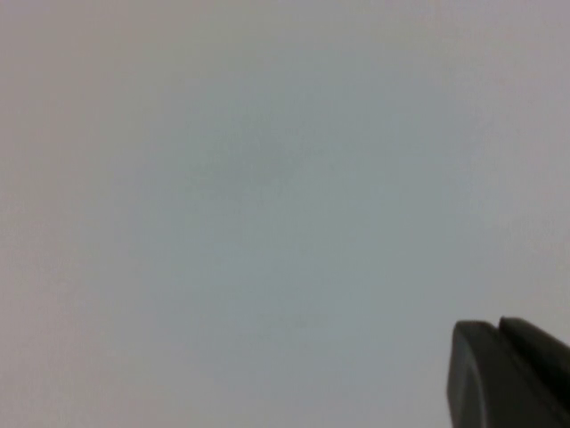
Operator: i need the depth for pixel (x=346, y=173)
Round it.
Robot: Roughly 33 cm.
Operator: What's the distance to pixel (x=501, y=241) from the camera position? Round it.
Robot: That's 33 cm.
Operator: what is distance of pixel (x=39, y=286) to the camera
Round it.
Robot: Somewhere near 34 cm.
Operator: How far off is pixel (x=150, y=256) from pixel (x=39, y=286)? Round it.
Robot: Around 7 cm, point to point.
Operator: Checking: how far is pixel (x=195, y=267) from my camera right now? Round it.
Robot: Around 33 cm.
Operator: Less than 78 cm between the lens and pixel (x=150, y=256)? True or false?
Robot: True
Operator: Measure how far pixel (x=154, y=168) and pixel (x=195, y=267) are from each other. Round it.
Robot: Roughly 7 cm.
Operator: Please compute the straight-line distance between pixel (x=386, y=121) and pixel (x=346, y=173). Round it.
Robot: Looks like 4 cm.
